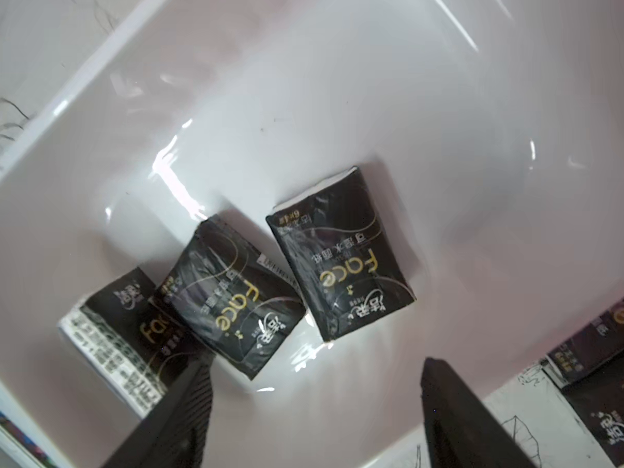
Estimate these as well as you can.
Input: What's the approach distance from the fingertips to the black packet located at x=327, y=227? Roughly is fine. Reply in plain English.
Output: In the gripper's forward direction, the gap from the tips to the black packet located at x=327, y=227 measures 7 cm.
